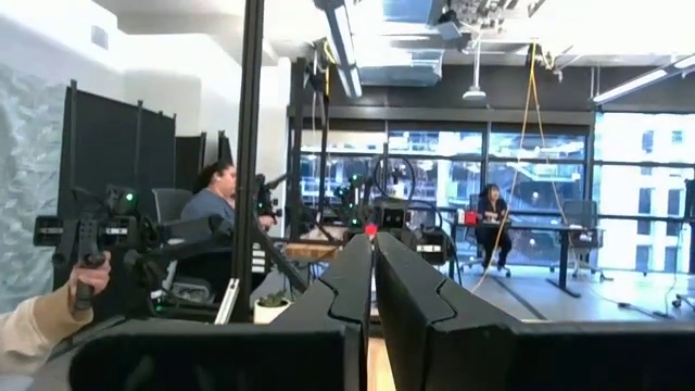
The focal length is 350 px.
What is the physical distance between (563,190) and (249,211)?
4903 millimetres

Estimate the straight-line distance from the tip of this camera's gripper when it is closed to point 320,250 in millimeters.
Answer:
1730

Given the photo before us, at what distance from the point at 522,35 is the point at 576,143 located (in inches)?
66.45

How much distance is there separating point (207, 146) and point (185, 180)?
0.439 meters

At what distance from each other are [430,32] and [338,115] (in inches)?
68.29

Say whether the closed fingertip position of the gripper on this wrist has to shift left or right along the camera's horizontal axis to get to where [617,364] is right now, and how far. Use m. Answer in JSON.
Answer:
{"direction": "right", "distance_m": 0.016}

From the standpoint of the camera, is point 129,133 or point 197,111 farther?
point 197,111

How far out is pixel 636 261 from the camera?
447.5 cm

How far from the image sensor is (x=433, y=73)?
443.7 cm

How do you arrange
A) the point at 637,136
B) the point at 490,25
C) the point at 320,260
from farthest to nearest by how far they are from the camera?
1. the point at 637,136
2. the point at 490,25
3. the point at 320,260

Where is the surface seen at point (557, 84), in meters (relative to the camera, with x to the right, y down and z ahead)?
(2.823, -1.443, 4.656)

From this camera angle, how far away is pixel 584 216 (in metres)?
4.503

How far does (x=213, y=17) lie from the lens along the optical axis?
338.2cm

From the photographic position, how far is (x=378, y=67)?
176.36 inches

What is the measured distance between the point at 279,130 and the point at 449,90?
2.392m

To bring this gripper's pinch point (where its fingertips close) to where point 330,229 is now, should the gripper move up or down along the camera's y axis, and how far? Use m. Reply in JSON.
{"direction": "down", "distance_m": 0.218}

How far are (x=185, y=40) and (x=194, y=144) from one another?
1.089m

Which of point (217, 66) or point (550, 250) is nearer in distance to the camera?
point (217, 66)

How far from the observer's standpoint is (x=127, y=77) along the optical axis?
354.7cm

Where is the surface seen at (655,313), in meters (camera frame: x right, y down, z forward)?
(3.027, 1.175, 3.413)

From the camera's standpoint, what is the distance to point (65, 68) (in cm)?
283.6

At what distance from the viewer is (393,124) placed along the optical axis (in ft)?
16.154

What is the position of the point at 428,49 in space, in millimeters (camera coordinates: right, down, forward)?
(942, -1622, 3986)

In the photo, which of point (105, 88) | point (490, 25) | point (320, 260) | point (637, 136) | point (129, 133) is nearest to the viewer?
point (320, 260)

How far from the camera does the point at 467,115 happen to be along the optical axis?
4784mm

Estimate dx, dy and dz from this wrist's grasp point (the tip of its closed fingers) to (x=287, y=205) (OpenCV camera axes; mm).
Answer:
(-411, 71, 2347)

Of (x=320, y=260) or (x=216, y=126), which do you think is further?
(x=216, y=126)
